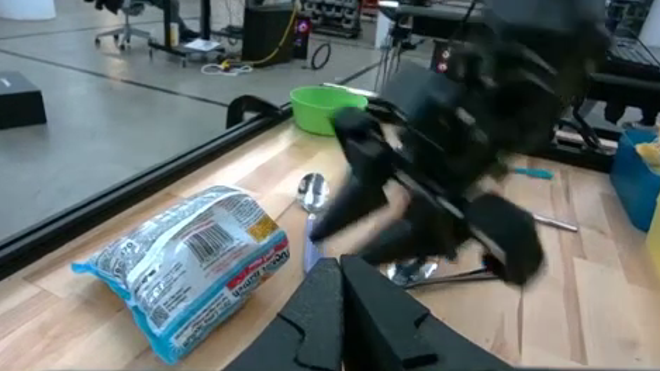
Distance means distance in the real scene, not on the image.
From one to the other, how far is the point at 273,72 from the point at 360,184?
4.067 meters

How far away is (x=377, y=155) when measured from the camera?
1.067ft

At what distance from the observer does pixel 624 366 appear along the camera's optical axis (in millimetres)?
334

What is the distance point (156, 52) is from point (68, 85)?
1.288 metres

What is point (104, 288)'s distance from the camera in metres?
0.320

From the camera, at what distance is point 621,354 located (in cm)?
34.3

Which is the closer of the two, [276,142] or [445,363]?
[445,363]

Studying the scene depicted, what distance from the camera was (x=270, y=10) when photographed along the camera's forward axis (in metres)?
4.168

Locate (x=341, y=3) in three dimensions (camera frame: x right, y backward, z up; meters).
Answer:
(0.107, -4.835, 1.910)

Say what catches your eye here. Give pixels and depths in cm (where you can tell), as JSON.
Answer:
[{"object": "food packet", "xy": [196, 283], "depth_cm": 28.5}, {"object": "green bowl", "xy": [324, 106]}]

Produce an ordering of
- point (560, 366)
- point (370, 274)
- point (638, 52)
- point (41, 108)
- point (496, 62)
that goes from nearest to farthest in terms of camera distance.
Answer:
point (370, 274), point (496, 62), point (560, 366), point (638, 52), point (41, 108)

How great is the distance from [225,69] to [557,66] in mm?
4173

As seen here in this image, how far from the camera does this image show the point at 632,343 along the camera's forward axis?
357 mm

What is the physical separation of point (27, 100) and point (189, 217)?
2.974 metres

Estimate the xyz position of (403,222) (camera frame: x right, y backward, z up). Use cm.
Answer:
(4.7, -30.4, -2.5)

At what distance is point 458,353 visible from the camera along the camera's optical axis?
6.3 centimetres

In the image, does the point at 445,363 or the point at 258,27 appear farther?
the point at 258,27

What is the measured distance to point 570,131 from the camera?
0.766 meters
